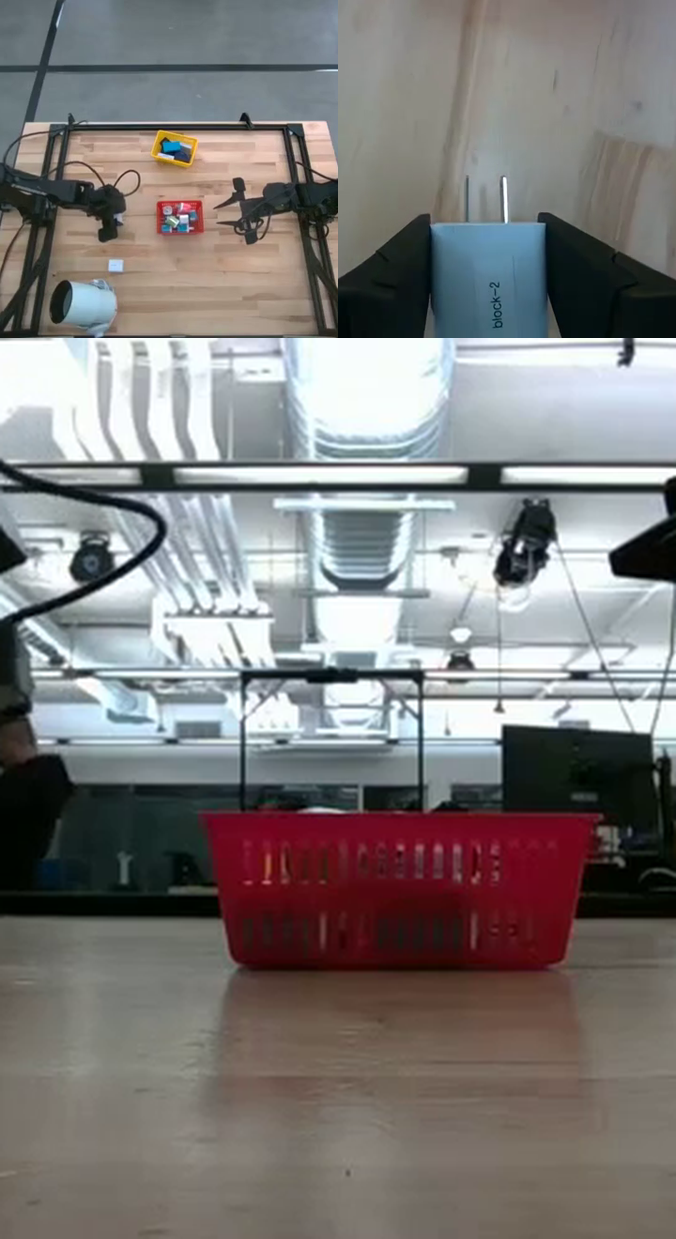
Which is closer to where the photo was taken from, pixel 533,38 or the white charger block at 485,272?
white charger block at 485,272
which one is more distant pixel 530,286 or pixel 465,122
pixel 465,122
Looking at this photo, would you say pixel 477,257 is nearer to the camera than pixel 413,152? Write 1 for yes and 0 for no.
1
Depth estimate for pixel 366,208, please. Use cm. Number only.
10.4
